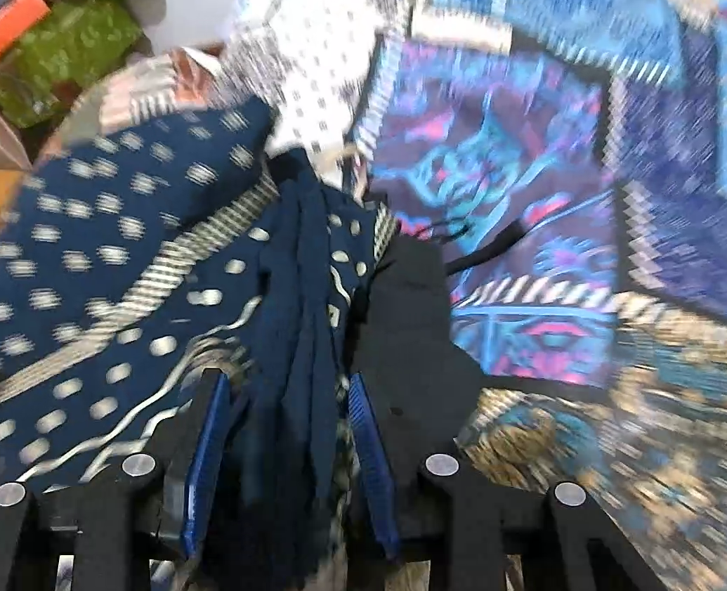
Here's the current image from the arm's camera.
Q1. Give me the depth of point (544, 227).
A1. About 20.0 cm.

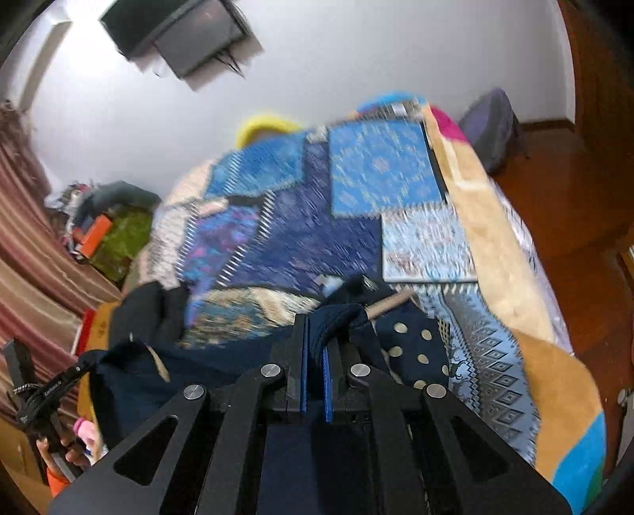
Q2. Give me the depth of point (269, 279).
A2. About 28.3 cm.

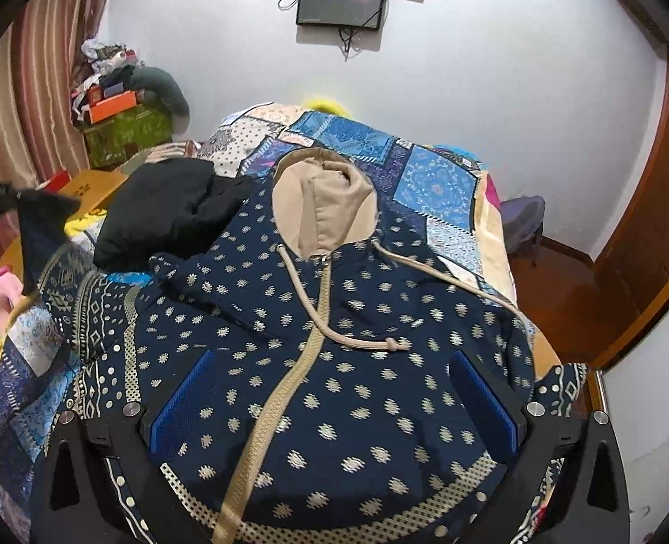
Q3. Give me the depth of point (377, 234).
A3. About 28.0 cm.

